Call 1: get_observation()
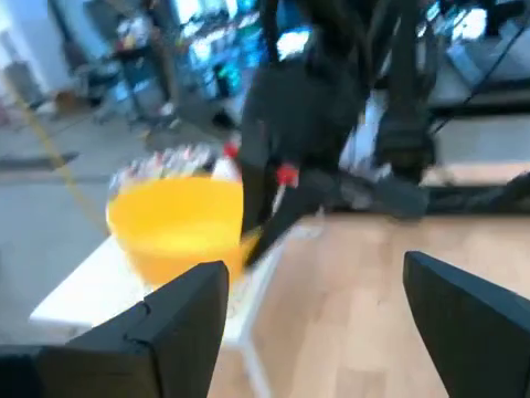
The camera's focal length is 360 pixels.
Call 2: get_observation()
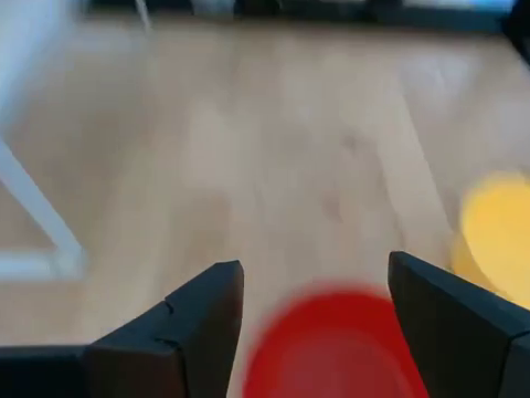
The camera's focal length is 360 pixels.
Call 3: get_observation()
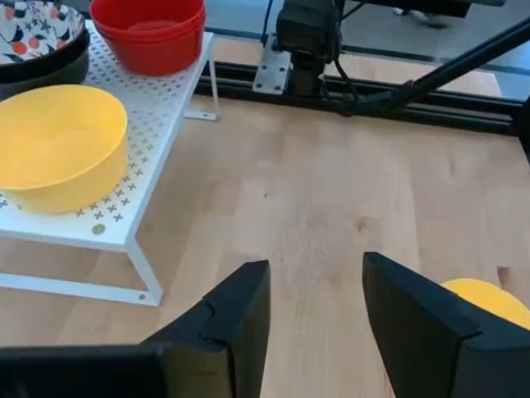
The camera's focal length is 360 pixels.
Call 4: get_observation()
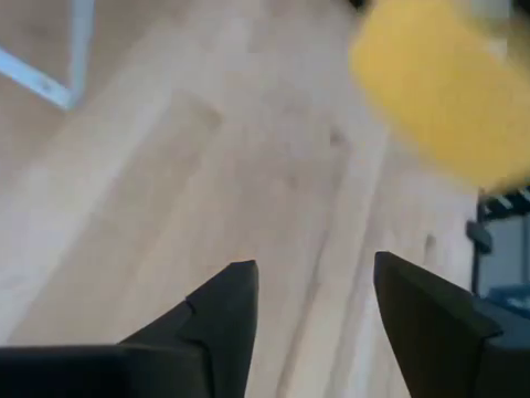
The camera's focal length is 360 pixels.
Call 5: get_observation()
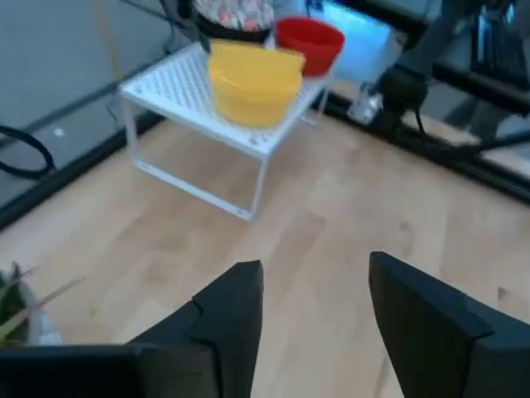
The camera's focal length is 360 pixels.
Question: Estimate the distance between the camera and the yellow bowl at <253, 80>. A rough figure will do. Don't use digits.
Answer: Forty-one centimetres

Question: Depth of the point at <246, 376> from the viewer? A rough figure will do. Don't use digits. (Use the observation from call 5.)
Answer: Eight centimetres

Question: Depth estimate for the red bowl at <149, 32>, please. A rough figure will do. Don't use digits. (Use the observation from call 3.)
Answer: Thirty-five centimetres

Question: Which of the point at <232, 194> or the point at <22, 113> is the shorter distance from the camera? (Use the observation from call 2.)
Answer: The point at <232, 194>

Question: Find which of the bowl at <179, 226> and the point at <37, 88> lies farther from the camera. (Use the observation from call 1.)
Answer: The point at <37, 88>

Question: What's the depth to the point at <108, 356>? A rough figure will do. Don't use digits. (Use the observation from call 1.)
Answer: Five centimetres

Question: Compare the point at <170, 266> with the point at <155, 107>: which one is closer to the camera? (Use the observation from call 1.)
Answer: The point at <170, 266>

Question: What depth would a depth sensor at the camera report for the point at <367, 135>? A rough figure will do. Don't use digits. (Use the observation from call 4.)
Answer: Forty-three centimetres

